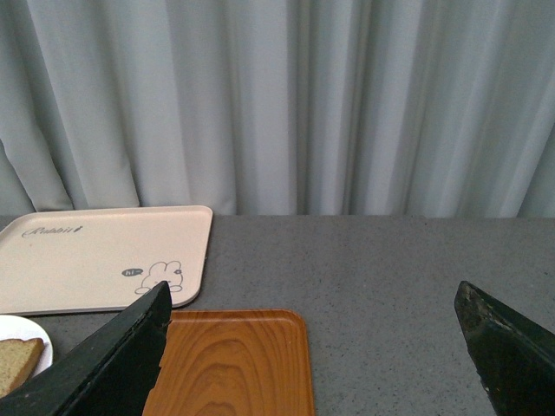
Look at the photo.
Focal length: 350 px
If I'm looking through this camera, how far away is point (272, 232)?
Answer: around 0.644 metres
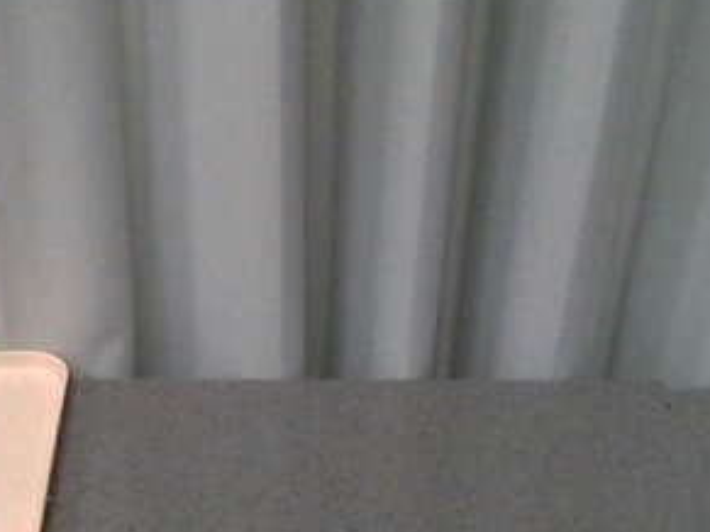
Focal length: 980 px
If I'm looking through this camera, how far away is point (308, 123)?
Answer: around 0.639 metres
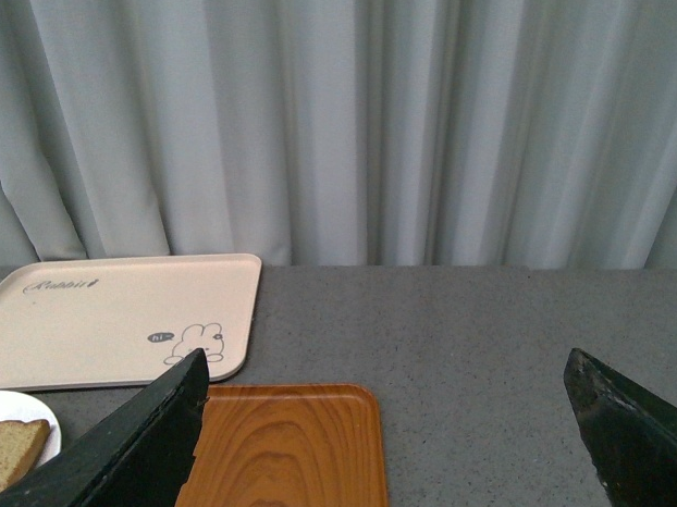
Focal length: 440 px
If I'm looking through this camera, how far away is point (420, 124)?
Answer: around 0.593 metres
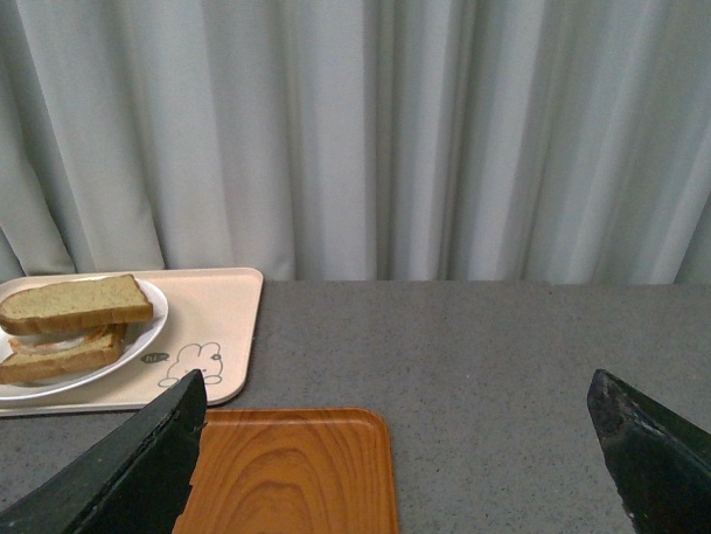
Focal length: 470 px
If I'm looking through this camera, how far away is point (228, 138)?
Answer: around 0.584 metres
